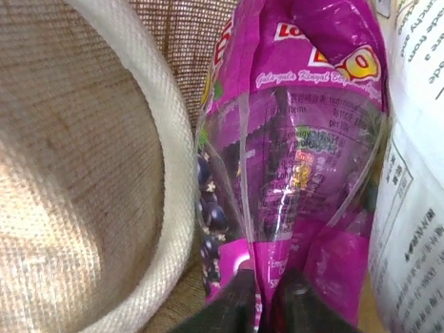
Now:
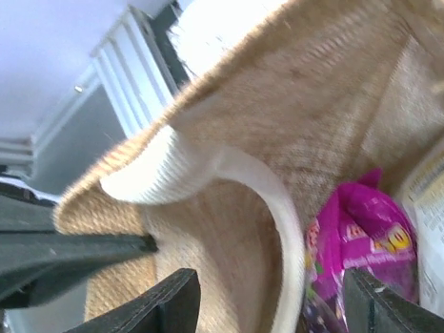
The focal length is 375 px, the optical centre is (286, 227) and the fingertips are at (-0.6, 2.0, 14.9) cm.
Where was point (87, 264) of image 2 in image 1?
out of view
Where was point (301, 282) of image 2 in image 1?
[188, 148]
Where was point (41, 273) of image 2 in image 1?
out of view
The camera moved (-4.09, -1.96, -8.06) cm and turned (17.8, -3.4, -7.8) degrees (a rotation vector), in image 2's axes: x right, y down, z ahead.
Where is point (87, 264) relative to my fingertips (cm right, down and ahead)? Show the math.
In image 1: out of view, so can't triangulate
Depth ≈ 15.7 cm
Right of the camera = (x − centre x) × depth ÷ focal length = (87 − 286) × 15.7 ÷ 375 = -8.3 cm
Down from the camera = (y − centre y) × depth ÷ focal length = (264 − 227) × 15.7 ÷ 375 = 1.5 cm
From the fingertips = (right, down, depth) − fingertips = (-8.3, 1.5, 15.7) − (-0.6, 2.0, 14.9) = (-7.7, -0.5, 0.8) cm
Between the fingers? no
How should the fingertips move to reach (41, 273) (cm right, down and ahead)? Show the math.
In image 1: out of view, so can't triangulate
Depth ≈ 15.1 cm
Right of the camera = (x − centre x) × depth ÷ focal length = (41 − 286) × 15.1 ÷ 375 = -9.9 cm
Down from the camera = (y − centre y) × depth ÷ focal length = (273 − 227) × 15.1 ÷ 375 = 1.9 cm
From the fingertips = (right, down, depth) − fingertips = (-9.9, 1.9, 15.1) − (-0.6, 2.0, 14.9) = (-9.3, -0.1, 0.2) cm
Between the fingers? no
